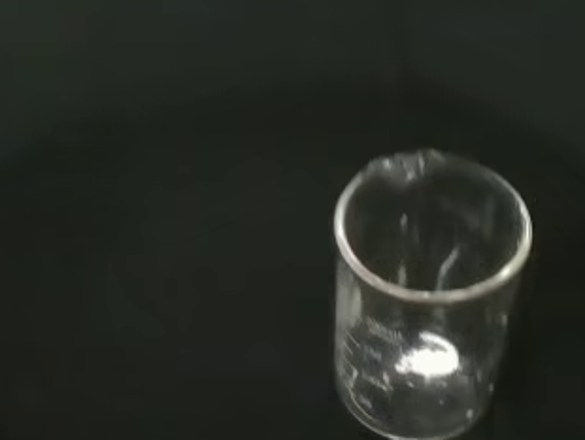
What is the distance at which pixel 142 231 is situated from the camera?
0.518 metres

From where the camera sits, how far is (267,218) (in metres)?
0.524

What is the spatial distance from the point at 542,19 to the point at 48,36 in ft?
0.863

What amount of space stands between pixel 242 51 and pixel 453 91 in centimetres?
11.2

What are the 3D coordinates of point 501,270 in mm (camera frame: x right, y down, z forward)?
(76, 19, 418)

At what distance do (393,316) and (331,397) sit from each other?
0.079 meters

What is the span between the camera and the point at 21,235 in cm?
51.7

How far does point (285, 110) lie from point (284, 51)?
4.4 centimetres

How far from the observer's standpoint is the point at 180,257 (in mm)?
508

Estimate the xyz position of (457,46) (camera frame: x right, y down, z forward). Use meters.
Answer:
(0.087, -0.091, 0.604)

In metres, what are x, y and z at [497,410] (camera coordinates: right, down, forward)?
(0.081, 0.076, 0.457)

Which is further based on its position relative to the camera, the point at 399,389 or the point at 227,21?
the point at 227,21

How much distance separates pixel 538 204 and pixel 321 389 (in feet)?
0.472

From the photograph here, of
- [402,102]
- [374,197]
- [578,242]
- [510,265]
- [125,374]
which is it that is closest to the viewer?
[510,265]

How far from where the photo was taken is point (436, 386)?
42.3 centimetres

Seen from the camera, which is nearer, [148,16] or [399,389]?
[399,389]

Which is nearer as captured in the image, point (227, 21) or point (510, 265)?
point (510, 265)

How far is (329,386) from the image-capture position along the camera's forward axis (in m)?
0.464

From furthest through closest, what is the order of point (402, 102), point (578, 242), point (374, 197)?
point (402, 102)
point (578, 242)
point (374, 197)

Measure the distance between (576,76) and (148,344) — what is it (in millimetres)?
265

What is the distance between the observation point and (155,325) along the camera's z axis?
1.586ft

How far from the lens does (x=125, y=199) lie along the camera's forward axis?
53.1cm

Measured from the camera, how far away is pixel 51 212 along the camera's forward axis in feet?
1.725
